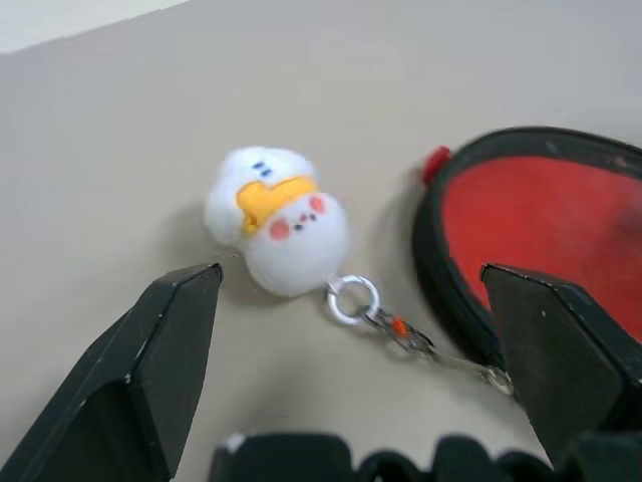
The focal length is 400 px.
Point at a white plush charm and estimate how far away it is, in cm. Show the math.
Location: (268, 210)
Opposite edges: (223, 160), (335, 275)
Span in the image = sqrt((335 - 223)**2 + (275 - 160)**2) = 161 px
Real span ~ 7.2 cm
Distance from the camera = focal length * real span / span in the image = 400 * 7.2 / 161 = 17.9 cm
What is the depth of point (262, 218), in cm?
16.3
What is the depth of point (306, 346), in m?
0.16
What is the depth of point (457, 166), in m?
0.21
